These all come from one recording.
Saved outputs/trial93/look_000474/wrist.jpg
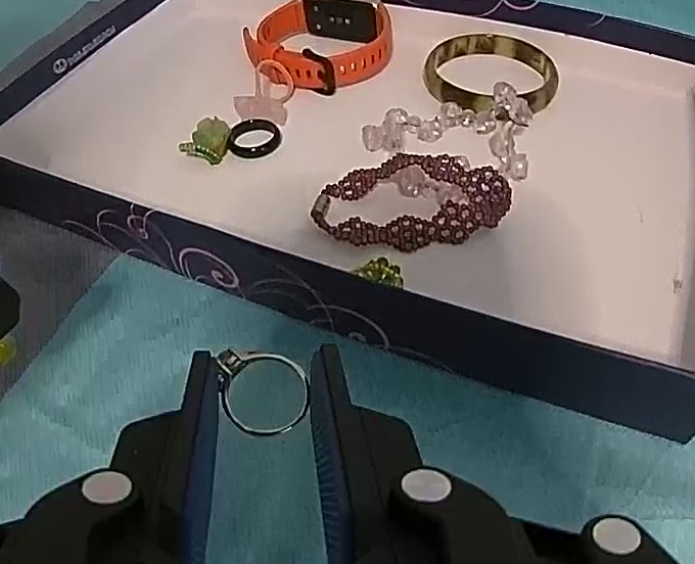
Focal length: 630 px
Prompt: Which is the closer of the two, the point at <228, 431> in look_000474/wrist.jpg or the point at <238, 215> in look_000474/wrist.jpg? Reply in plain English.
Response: Looks like the point at <228, 431> in look_000474/wrist.jpg.

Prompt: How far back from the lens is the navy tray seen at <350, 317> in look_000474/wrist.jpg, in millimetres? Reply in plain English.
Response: Close to 179 mm.

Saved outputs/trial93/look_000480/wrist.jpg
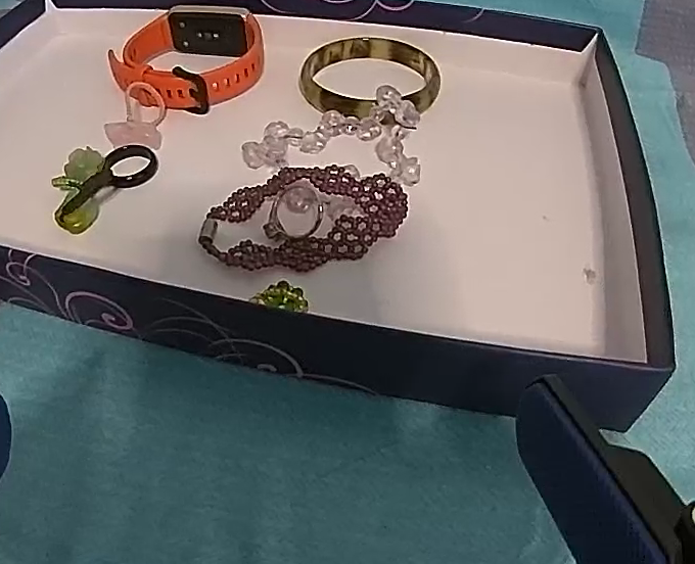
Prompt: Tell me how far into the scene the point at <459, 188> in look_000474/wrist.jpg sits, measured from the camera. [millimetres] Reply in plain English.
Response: It's about 215 mm away.

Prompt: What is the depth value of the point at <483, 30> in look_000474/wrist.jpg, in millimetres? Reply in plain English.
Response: I'd estimate 285 mm.

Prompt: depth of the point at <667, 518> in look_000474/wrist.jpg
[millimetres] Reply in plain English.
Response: Approximately 144 mm.

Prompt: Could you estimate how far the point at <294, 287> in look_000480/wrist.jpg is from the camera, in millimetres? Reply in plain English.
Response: The point at <294, 287> in look_000480/wrist.jpg sits about 195 mm away.

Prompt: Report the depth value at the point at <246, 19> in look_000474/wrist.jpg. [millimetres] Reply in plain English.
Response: The depth is 327 mm.

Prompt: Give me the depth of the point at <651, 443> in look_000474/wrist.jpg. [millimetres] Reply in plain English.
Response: Estimated at 158 mm.

